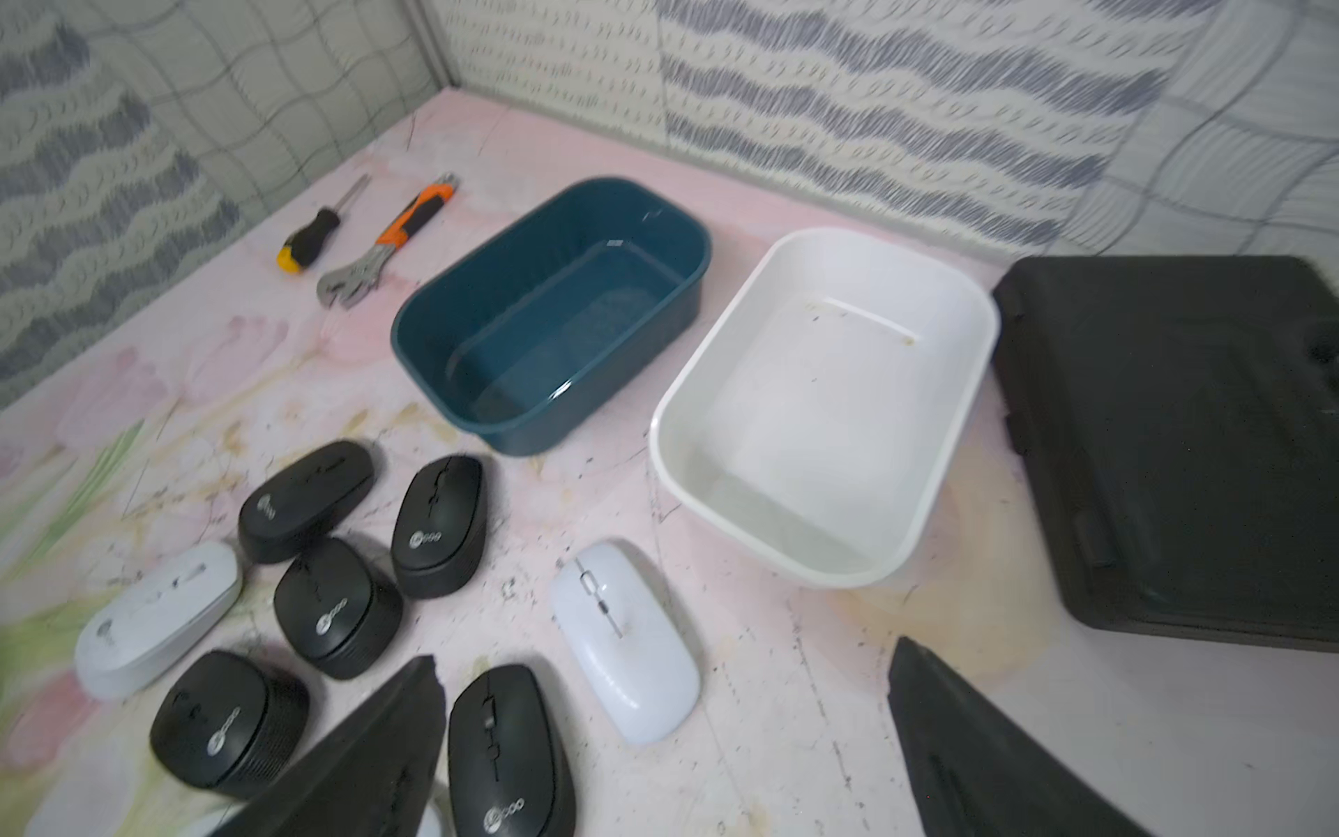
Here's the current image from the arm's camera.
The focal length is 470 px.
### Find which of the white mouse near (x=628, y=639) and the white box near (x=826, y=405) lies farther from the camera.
white box

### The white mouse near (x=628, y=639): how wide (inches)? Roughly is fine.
2

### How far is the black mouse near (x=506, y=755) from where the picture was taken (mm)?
252

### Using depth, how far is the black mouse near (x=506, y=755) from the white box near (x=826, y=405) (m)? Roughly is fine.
0.29

